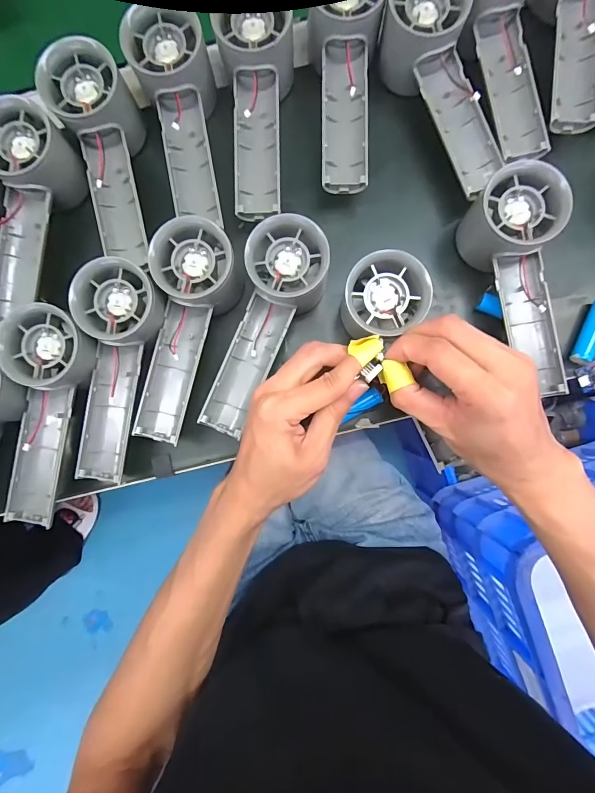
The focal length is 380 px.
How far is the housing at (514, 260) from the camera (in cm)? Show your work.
Edge pixels: (550, 163), (542, 396)
True span: about 17.0 cm
Apparent span = sqrt((550 - 542)^2 + (396 - 163)^2) = 233 px
Distance from the camera = focal length * true span / apparent span = 380 * 17.0 / 233 = 27.7 cm
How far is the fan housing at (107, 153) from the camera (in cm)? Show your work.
Edge pixels: (52, 43), (145, 267)
True span: about 18.9 cm
Apparent span = sqrt((145 - 52)^2 + (267 - 43)^2) = 243 px
Distance from the camera = focal length * true span / apparent span = 380 * 18.9 / 243 = 29.6 cm
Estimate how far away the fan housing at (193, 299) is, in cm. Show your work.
Edge pixels: (195, 215), (175, 446)
True span: about 16.4 cm
Apparent span = sqrt((195 - 175)^2 + (446 - 215)^2) = 232 px
Distance from the camera = focal length * true span / apparent span = 380 * 16.4 / 232 = 26.9 cm
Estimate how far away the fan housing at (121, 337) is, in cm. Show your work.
Edge pixels: (115, 256), (115, 484)
True span: about 16.2 cm
Apparent span = 484 - 256 = 228 px
Distance from the camera = focal length * true span / apparent span = 380 * 16.2 / 228 = 27.0 cm
